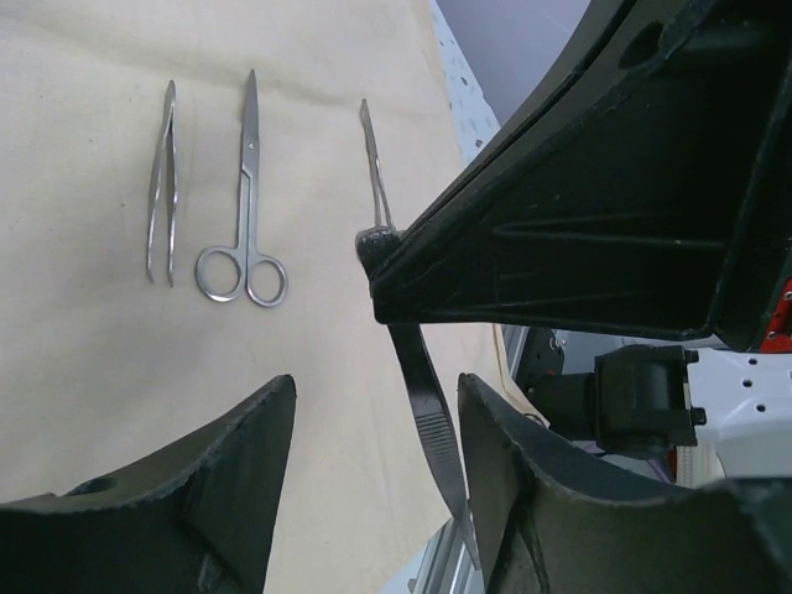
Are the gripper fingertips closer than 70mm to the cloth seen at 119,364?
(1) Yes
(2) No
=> 2
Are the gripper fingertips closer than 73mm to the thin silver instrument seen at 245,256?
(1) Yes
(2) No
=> 2
